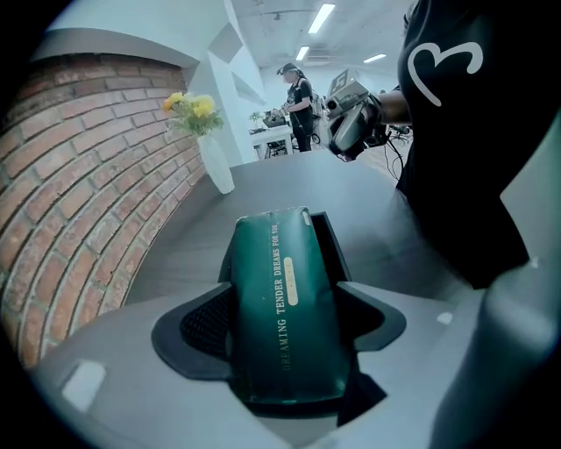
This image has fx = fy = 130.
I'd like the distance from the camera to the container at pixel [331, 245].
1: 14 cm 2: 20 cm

1: 14 cm

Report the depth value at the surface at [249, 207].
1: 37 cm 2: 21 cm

1: 37 cm

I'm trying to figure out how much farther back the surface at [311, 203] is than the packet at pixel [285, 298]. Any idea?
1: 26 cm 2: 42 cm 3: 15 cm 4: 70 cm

1: 26 cm

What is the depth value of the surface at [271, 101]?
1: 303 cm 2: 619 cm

1: 303 cm

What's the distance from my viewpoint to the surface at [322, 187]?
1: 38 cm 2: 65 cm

1: 38 cm

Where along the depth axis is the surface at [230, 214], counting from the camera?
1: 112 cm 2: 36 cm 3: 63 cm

2: 36 cm

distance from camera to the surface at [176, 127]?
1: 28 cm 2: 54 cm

1: 28 cm

